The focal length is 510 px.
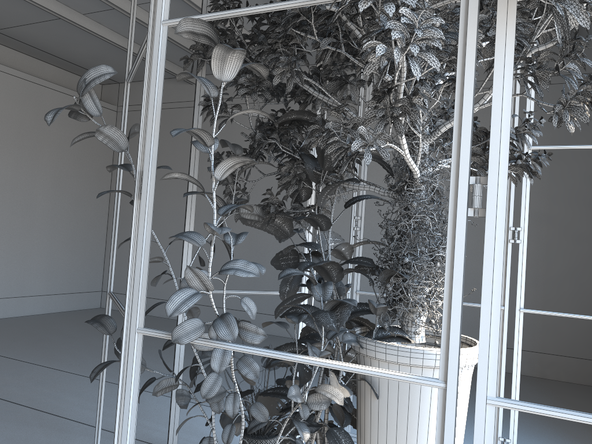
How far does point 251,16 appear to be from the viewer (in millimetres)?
2694

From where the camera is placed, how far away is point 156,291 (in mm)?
9187

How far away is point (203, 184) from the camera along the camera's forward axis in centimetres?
890

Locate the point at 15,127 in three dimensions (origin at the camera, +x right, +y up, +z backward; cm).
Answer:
(-438, 148, -802)

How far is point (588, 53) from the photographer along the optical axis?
21.3ft

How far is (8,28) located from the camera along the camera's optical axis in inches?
296

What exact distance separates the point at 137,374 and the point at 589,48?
6.89m

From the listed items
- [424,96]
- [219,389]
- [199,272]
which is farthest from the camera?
[219,389]

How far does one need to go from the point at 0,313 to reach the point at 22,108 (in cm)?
323

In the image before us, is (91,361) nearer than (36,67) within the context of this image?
Yes

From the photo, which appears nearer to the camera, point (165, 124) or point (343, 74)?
point (343, 74)

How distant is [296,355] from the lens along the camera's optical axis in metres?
1.56

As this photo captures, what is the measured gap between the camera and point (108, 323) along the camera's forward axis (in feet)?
7.50

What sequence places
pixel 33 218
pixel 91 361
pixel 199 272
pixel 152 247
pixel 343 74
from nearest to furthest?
1. pixel 199 272
2. pixel 343 74
3. pixel 91 361
4. pixel 33 218
5. pixel 152 247

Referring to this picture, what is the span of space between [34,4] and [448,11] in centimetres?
627

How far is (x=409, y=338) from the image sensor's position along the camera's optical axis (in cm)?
229

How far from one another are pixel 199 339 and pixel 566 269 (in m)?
6.00

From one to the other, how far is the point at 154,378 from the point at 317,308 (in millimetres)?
818

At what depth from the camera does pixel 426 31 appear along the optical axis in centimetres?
144

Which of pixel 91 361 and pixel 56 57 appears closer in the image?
pixel 91 361

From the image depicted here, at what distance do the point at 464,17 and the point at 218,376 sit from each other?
57.0 inches

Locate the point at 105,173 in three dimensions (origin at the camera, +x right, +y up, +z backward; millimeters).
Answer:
(-3602, 913, -9695)

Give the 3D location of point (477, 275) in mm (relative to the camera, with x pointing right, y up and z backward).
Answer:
(2431, -717, -6876)
